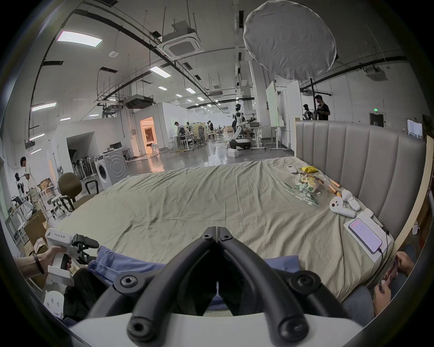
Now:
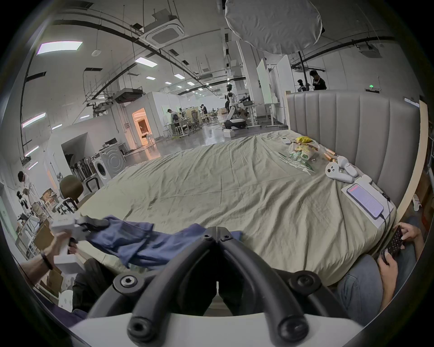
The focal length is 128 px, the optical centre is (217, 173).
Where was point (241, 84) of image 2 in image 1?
[249, 104]
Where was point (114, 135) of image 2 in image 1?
[119, 139]
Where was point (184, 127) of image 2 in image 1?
[190, 141]
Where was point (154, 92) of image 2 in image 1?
[164, 103]
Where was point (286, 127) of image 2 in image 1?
[291, 152]
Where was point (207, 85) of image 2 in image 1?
[216, 102]
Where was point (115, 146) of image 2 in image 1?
[119, 151]
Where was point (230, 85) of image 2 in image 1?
[239, 105]
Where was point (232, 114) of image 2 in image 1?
[238, 134]
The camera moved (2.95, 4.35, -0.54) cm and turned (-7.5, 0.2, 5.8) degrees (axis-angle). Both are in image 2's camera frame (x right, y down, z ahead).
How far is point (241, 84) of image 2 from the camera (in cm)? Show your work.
In image 1: (249, 104)
Lens distortion: too large to triangulate
Depth ≈ 615.6 cm
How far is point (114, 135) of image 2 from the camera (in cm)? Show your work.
In image 1: (119, 139)
Lens distortion: too large to triangulate
Depth ≈ 589.4 cm
